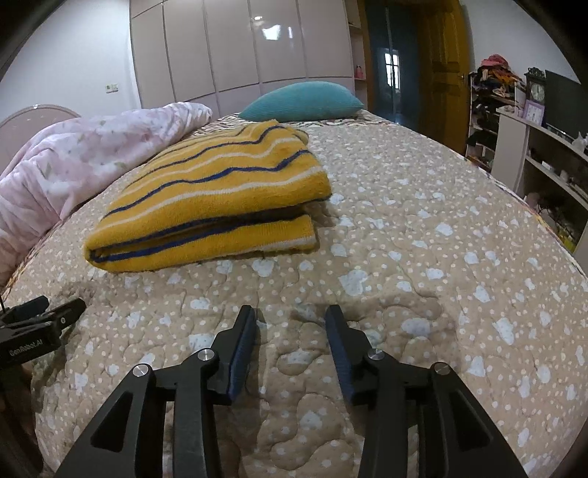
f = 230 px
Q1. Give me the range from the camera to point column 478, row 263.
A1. 11.5 cm

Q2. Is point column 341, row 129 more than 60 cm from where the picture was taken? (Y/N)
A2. N

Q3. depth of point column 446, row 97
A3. 170.4 cm

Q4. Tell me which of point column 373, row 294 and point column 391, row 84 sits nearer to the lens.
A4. point column 373, row 294

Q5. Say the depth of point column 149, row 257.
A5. 14.9 cm

